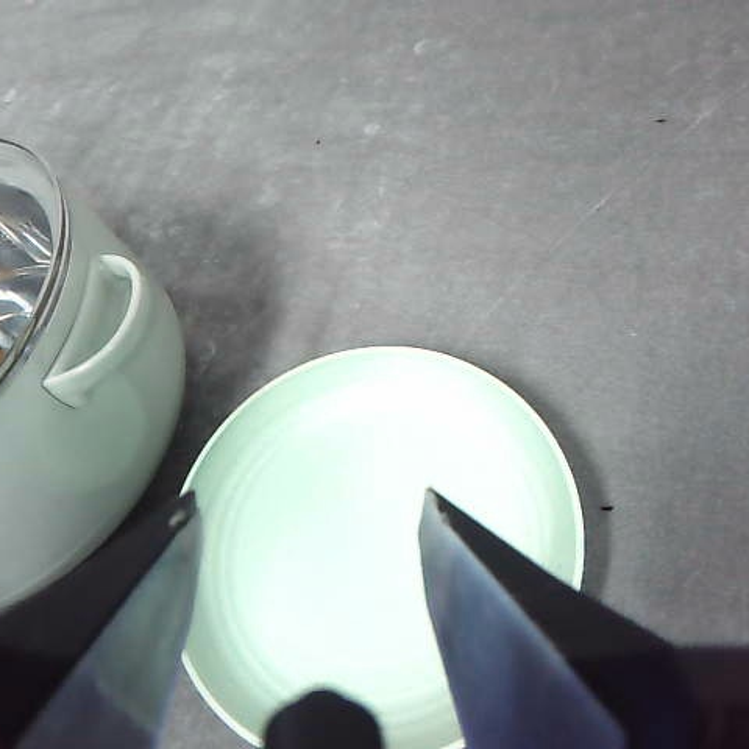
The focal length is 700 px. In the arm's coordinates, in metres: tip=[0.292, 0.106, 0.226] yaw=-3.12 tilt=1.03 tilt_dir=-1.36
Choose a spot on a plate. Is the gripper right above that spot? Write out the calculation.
Plate: at (378, 517)
Spot straight below the gripper: (453, 719)
Error right in the image: about -0.026 m
Error up in the image: about 0.091 m
Image right, in the arm's axes = (cos(yaw), sin(yaw)) = (cos(-3.12), sin(-3.12)) = (-1.000, -0.022)
Image up, in the arm's axes = (-sin(yaw), cos(yaw)) = (0.022, -1.000)
Move = error right * image right + error up * image up = -0.026 * (-1.000, -0.022) + 0.091 * (0.022, -1.000) = (0.028, -0.090) m
Goal = tip + move = (0.292, 0.106) + (0.028, -0.090) = (0.320, 0.016) m
Length of the move = sqrt(0.028^2 + (-0.090)^2) = 0.094 m
Lined up (within 0.02 m)? 0.094 >= 0.02, so no
